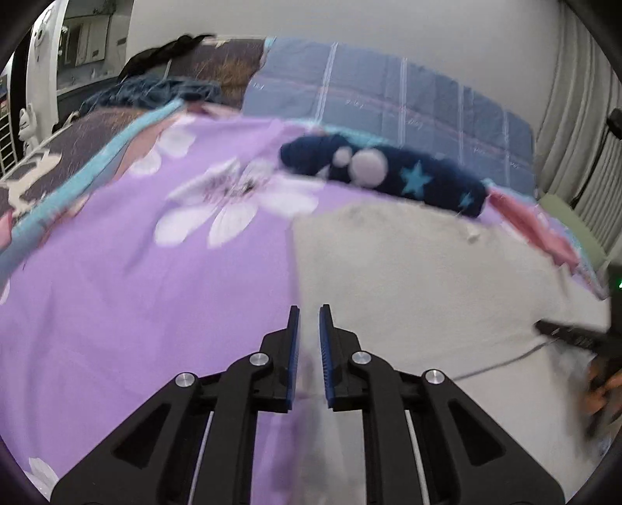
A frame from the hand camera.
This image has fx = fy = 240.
- Guess how far point (391, 279) is from the lens. In inches, please. Leave out the unit.
= 8
- Guess how far point (301, 289) is from the lens. In inches, please. Leave out the unit.
= 7
- Guess how far point (383, 185) is from the lens. In inches, please. Leave out the unit.
= 14
- Guess how far point (443, 173) is from the lens. In inches, please. Leave out the unit.
= 13
- Guess how far point (397, 411) is from the lens. In inches, please. Leave out the unit.
= 2
- Guess how far point (423, 70) is from the lens. In inches, please. Leave out the unit.
= 29
